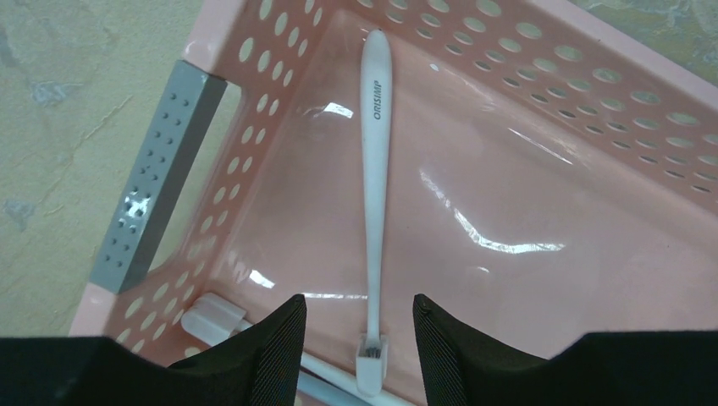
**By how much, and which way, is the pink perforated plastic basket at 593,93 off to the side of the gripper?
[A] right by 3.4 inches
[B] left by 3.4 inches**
A

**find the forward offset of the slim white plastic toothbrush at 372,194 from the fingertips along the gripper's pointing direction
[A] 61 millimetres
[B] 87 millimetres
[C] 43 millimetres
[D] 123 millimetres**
A

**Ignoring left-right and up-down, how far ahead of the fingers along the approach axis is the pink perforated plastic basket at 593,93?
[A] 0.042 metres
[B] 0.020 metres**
A

